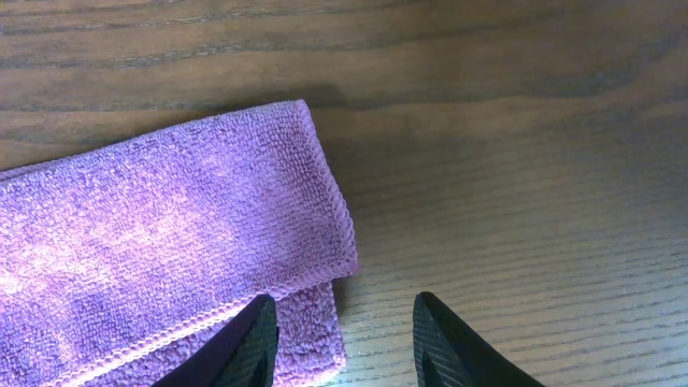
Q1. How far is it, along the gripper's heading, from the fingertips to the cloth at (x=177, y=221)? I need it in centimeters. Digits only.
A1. 4.1

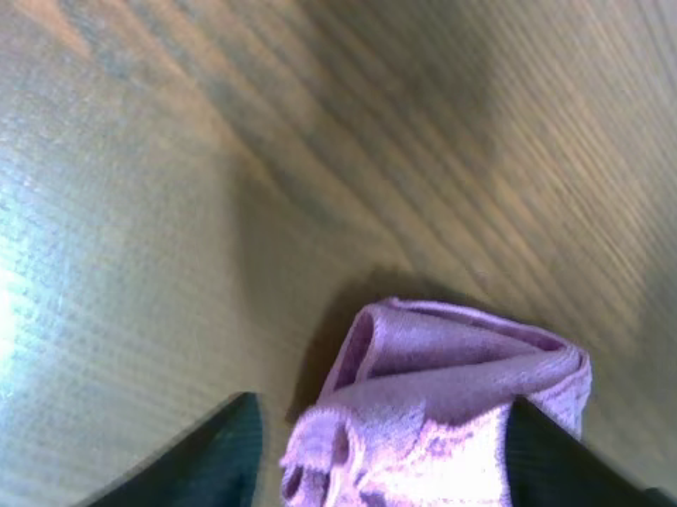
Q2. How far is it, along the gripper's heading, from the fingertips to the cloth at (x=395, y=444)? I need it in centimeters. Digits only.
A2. 4.0

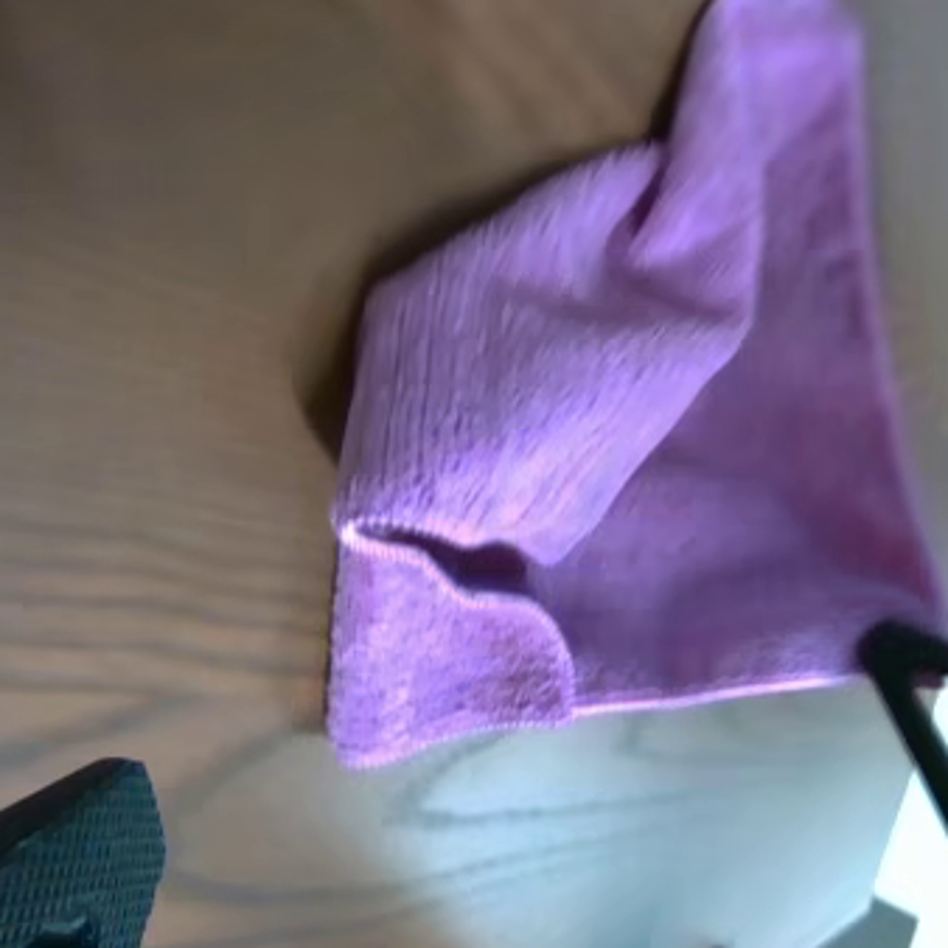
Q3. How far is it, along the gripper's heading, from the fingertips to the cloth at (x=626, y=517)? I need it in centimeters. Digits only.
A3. 21.7

